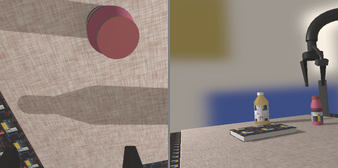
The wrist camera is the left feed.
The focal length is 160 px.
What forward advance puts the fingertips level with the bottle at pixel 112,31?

0.041 meters from the fingertips.

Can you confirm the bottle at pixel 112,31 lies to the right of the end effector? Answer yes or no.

Yes.

